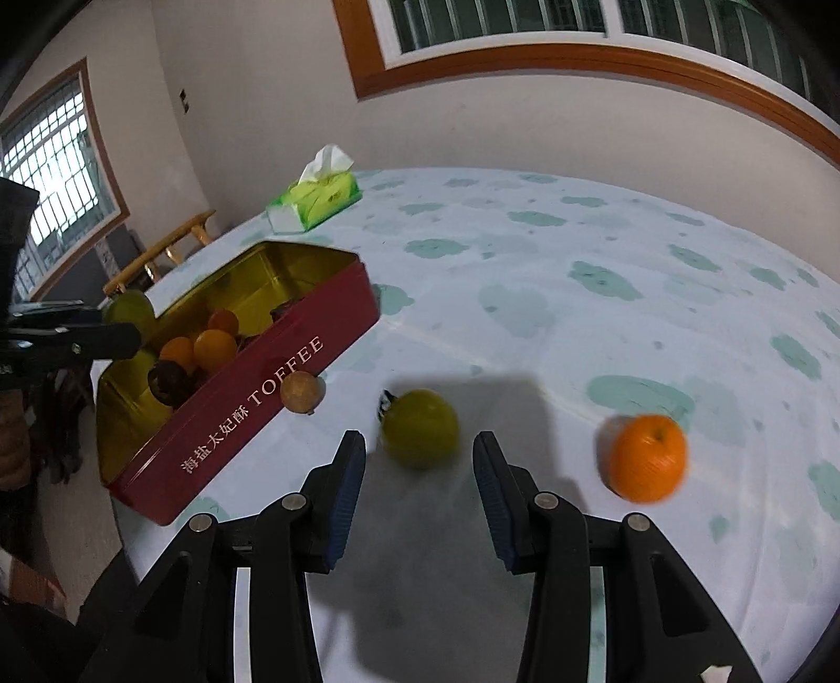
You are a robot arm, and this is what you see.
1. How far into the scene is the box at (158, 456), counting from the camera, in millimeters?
about 130 mm
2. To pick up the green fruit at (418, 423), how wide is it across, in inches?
about 1.3 in
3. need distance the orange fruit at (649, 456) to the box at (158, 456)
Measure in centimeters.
about 23.7 cm
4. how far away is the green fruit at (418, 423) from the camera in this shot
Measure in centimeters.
about 13.5 cm
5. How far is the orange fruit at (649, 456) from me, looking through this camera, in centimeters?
about 9.9 cm
